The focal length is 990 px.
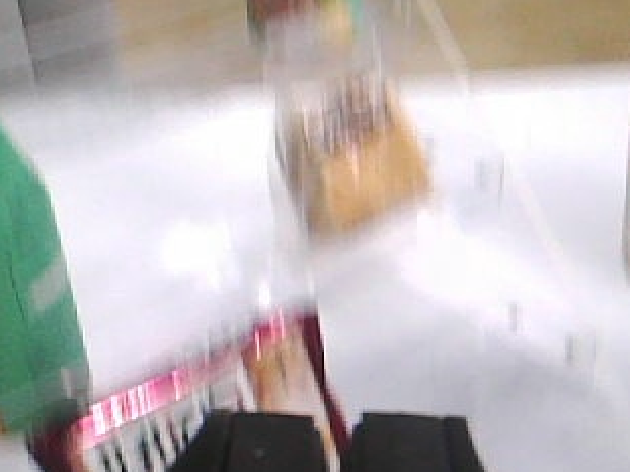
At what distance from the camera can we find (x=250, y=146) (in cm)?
86.3

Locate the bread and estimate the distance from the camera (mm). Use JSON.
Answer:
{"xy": [347, 163], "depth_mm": 526}

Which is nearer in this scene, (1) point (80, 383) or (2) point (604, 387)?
(1) point (80, 383)

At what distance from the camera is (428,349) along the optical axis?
24.95 inches

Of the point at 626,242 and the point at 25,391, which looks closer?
the point at 25,391

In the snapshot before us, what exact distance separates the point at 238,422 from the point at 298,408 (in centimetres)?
36.1

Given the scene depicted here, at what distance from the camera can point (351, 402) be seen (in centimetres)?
59.7

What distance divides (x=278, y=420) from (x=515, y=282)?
595 mm

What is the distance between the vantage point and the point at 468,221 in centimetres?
75.8

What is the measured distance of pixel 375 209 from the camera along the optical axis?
0.54 metres

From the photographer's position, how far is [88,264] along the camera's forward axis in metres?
0.72

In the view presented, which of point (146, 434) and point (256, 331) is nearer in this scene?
point (146, 434)

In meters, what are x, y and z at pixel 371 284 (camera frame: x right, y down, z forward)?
(0.040, 0.034, 0.696)

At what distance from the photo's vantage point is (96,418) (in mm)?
414

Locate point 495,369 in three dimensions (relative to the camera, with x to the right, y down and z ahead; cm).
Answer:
(11.2, 8.3, 61.4)

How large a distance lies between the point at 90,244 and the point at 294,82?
278 mm

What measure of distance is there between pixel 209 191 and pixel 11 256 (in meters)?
0.42

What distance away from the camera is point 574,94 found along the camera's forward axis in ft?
3.03

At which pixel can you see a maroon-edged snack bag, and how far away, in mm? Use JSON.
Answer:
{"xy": [177, 414], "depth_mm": 425}
